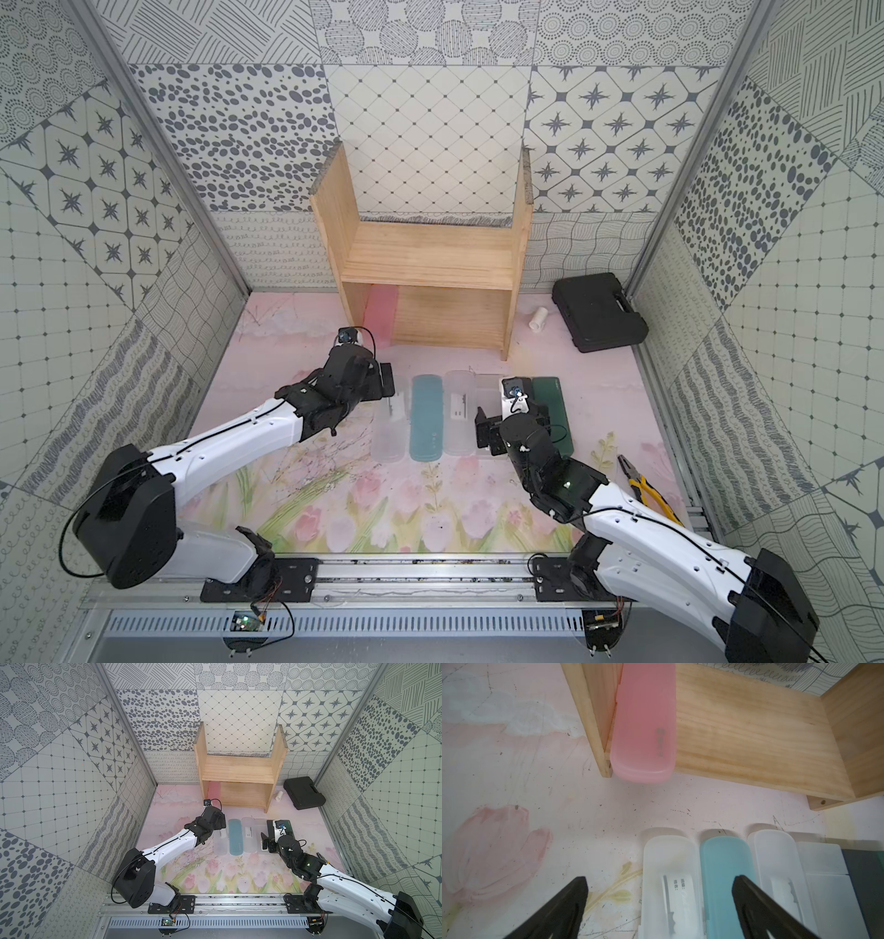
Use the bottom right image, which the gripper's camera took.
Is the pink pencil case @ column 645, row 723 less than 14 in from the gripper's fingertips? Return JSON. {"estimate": true}
